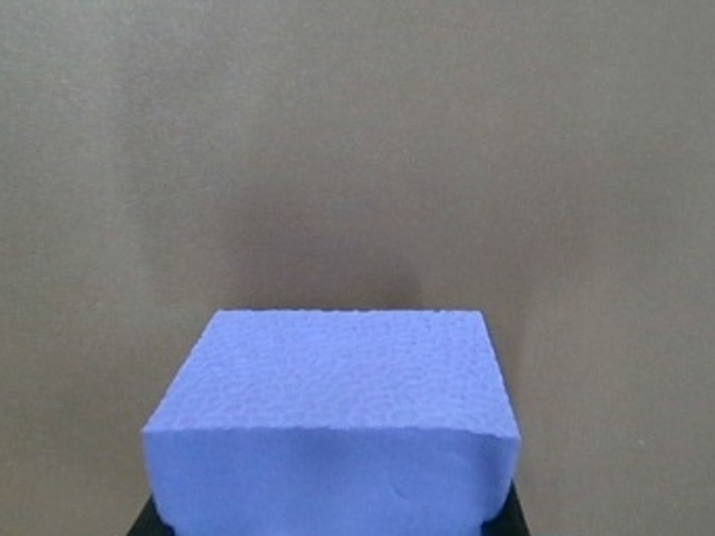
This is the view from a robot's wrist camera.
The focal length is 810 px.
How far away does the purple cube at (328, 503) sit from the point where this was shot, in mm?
133 mm.
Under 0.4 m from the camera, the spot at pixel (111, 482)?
Yes.
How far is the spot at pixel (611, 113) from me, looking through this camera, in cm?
18.5 cm.
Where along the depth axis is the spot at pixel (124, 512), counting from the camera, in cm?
20.4 cm.
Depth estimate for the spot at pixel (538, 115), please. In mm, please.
184 mm.
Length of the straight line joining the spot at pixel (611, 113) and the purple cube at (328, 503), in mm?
111 mm.
